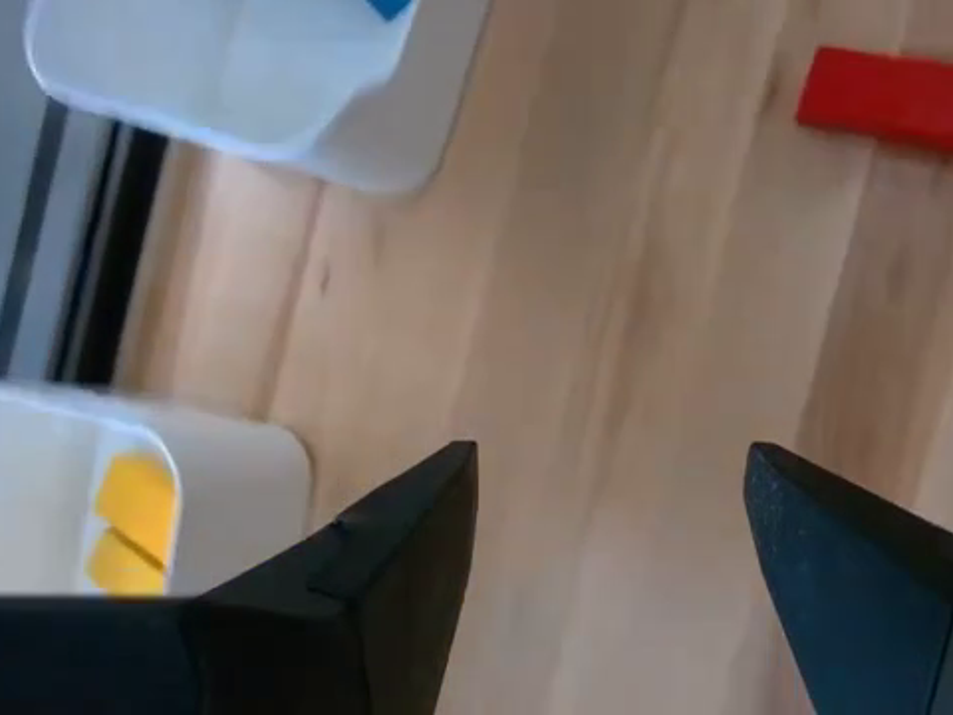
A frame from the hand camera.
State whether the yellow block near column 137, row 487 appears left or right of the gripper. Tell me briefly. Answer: Easy: left.
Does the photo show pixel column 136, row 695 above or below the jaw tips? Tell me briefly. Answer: In the photo, pixel column 136, row 695 is below the jaw tips.
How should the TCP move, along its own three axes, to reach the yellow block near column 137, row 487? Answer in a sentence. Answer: The hand-frame displacement from the fingertips to the yellow block near column 137, row 487 is 8.2 inches to the left, 3.9 inches down and 6.4 inches forward.
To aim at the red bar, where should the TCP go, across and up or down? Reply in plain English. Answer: Needs 4.7 inches to the right and 2.5 inches up to point at the red bar.
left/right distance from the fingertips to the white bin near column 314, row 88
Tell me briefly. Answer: From here, 4.9 inches to the left.
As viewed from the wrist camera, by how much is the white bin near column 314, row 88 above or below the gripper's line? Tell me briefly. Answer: Looks like 2.9 inches up.
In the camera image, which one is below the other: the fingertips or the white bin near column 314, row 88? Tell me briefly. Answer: In the camera image, the fingertips are below the white bin near column 314, row 88.
